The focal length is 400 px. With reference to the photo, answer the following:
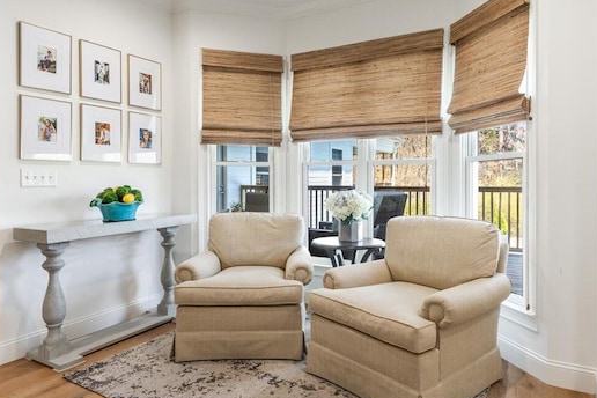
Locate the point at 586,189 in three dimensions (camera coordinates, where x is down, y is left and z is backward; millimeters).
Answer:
(-54, -1571, -2108)

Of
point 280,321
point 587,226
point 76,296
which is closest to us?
point 587,226

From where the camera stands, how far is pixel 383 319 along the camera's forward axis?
1.94 metres

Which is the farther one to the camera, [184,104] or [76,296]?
[184,104]

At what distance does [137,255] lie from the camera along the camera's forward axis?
3.52 meters

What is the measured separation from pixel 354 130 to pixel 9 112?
2.42 m

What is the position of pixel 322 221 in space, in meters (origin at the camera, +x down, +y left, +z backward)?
(0.21, -0.23, -3.86)

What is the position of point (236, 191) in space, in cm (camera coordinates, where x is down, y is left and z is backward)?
(-8, 60, -400)

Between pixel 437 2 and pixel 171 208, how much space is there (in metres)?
2.86

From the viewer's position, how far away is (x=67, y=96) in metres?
3.00

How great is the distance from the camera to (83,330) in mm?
3123

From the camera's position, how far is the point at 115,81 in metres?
3.30

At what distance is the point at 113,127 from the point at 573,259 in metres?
3.33

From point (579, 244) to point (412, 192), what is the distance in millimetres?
1379

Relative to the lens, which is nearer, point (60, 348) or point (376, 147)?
point (60, 348)

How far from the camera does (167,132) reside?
12.3 feet

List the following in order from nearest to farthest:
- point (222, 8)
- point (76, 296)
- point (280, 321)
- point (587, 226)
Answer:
1. point (587, 226)
2. point (280, 321)
3. point (76, 296)
4. point (222, 8)

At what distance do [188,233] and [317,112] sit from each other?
5.26 ft

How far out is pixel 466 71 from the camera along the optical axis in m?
2.78

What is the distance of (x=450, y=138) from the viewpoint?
119 inches

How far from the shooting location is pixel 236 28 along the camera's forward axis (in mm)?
3722

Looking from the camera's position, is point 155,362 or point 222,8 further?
point 222,8

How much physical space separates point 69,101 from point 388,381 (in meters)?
2.83
